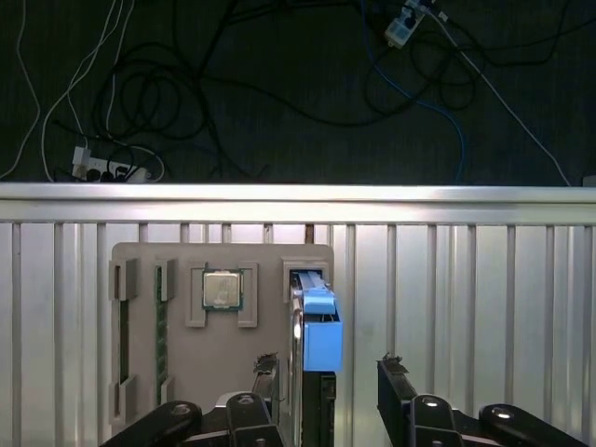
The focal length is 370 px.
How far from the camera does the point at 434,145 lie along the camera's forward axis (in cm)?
117.5

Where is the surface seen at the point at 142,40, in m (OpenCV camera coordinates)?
(-0.487, -0.590, 1.147)

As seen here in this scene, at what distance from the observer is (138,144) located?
3.790ft

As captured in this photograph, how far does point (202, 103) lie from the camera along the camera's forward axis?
1.151 meters

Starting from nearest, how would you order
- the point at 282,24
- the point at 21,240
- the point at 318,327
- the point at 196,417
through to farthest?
the point at 196,417 < the point at 318,327 < the point at 21,240 < the point at 282,24

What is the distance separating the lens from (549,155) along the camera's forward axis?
1.189m

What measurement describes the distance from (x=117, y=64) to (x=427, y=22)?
0.993 meters

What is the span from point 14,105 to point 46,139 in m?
0.147

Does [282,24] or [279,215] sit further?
[282,24]

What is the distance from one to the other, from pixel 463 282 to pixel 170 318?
282mm

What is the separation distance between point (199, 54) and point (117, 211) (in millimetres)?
967

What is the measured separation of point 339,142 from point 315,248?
0.875 metres

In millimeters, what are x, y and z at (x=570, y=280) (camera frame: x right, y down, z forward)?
(270, 52, 360)

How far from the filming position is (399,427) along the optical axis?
0.366 ft

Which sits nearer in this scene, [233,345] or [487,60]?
[233,345]

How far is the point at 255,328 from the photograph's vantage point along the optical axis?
34.3 centimetres

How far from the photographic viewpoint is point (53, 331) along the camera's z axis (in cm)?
34.4

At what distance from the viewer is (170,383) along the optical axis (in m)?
0.333

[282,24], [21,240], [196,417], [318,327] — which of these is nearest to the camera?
[196,417]

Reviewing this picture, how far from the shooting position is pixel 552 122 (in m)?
1.188

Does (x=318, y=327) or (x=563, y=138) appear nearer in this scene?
(x=318, y=327)

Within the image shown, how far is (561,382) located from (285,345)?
0.276 m

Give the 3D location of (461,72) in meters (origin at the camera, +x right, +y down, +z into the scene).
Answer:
(0.526, -0.501, 1.173)
